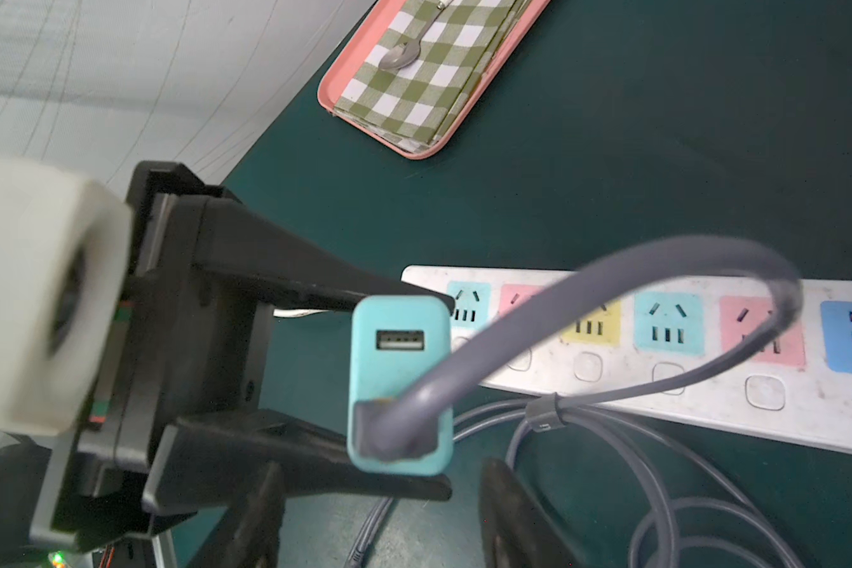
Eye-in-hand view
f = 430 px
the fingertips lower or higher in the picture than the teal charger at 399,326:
Lower
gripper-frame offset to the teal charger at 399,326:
Right by 5 millimetres, up by 24 millimetres, forward by 23 millimetres
